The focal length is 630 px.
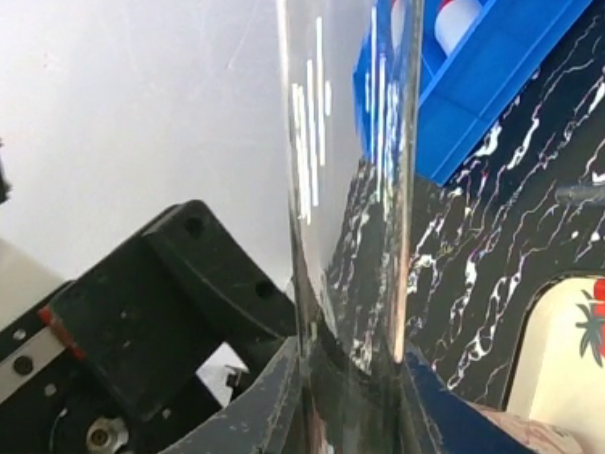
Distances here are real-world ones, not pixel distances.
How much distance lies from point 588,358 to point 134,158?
0.623 m

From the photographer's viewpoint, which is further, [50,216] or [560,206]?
[50,216]

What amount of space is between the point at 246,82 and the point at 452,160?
31.3 centimetres

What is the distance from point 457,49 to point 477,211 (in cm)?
15.4

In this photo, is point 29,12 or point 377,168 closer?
point 377,168

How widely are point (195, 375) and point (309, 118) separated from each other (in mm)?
156

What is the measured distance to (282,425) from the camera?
95 millimetres

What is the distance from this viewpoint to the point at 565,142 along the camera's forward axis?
0.527m

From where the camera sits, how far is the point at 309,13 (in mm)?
83

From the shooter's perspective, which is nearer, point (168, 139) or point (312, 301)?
point (312, 301)

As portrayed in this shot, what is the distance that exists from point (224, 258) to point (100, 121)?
2.176 ft

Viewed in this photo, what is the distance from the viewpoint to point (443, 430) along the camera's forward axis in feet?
0.279

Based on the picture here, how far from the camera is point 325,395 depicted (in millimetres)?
110

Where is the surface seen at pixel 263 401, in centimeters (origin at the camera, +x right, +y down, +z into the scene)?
(-0.6, 2.8, 10.0)

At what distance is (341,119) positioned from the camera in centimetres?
8.8

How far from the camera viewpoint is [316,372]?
0.110m

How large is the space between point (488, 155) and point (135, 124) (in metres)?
0.452

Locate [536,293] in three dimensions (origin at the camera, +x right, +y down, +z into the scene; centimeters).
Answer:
(18.1, 5.1, 47.1)

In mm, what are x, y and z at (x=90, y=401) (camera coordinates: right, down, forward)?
(-68, 57, 206)

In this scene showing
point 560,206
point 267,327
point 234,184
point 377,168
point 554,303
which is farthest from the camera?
point 234,184

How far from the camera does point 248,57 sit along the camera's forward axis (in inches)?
32.39

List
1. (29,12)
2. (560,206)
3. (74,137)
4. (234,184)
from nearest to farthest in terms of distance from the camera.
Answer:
(560,206) < (29,12) < (74,137) < (234,184)

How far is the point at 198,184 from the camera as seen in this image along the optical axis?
2.883ft
